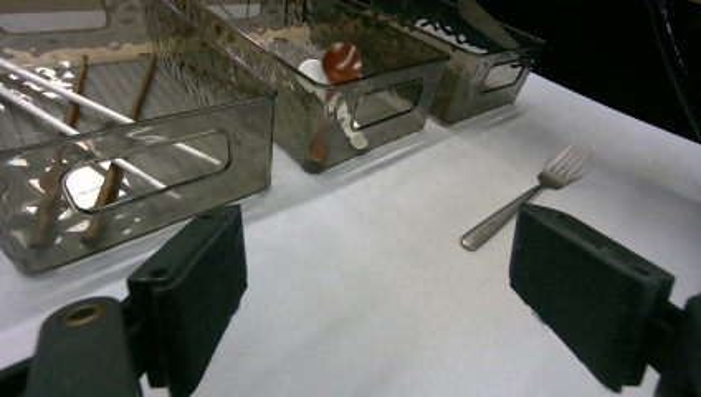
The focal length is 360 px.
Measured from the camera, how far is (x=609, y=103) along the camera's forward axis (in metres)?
0.579

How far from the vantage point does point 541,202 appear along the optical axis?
31.3 centimetres

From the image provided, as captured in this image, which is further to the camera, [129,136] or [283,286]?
[283,286]

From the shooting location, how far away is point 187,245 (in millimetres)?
73

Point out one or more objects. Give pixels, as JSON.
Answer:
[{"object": "fork", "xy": [529, 199]}]

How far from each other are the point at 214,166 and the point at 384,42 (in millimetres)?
229

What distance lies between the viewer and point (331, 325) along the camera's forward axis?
195 mm

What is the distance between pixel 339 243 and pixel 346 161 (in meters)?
0.092

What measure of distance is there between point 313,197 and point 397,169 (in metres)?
0.085

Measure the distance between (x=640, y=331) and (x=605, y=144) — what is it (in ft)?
1.445

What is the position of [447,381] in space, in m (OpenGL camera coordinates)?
(0.051, -0.094, -0.183)

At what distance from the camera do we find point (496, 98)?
417 mm

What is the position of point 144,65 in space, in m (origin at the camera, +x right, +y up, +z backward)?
(-0.214, 0.139, -0.373)

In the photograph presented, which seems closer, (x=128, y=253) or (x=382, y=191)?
(x=128, y=253)

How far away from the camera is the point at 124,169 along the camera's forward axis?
249 mm

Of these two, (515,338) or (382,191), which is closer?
(515,338)

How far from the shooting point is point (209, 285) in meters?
0.074

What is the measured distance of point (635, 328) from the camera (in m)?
0.065
